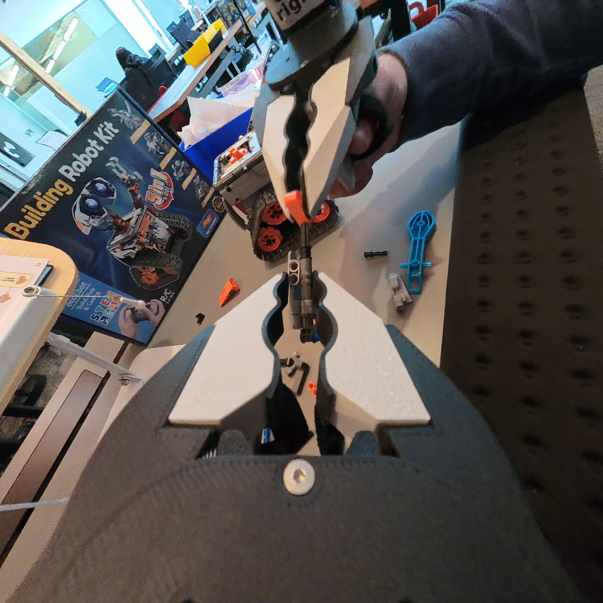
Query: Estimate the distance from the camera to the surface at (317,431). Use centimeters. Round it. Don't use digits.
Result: Twenty-two centimetres
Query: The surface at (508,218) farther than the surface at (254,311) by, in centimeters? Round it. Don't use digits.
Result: Eleven centimetres
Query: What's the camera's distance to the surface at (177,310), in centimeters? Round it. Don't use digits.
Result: Forty-three centimetres
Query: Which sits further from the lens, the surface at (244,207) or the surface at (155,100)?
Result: The surface at (155,100)
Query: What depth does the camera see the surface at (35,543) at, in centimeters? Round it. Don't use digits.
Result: Thirty-three centimetres
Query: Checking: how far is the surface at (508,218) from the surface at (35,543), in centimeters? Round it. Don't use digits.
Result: Sixty-six centimetres
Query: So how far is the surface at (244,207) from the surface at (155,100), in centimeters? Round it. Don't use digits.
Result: Three hundred forty-eight centimetres
